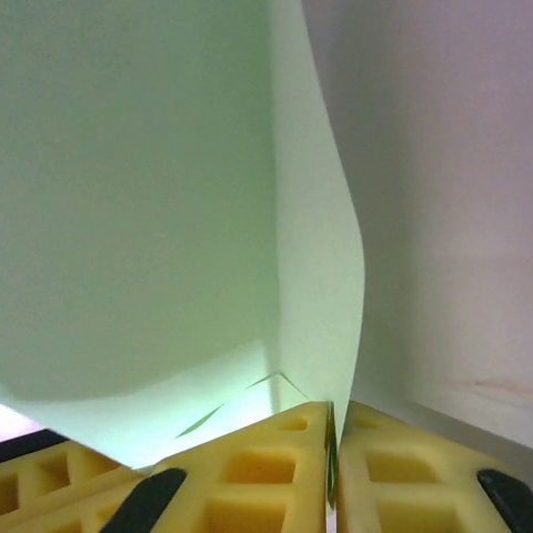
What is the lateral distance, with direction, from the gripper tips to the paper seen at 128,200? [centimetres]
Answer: 4.8 centimetres left.
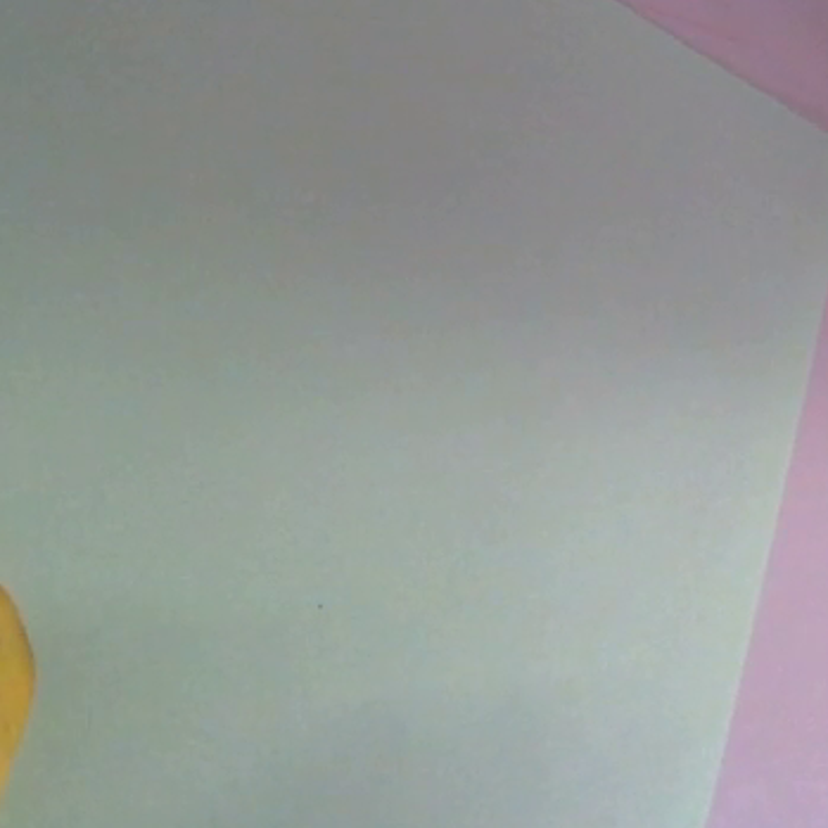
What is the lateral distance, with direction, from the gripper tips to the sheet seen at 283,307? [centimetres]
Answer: 2.1 centimetres left.
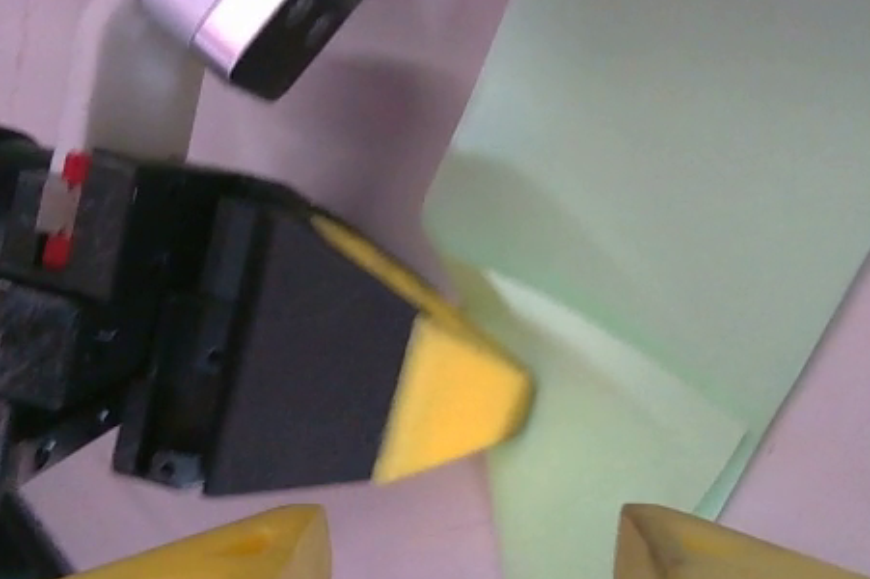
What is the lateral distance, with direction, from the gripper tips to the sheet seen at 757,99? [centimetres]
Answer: 5.5 centimetres right.
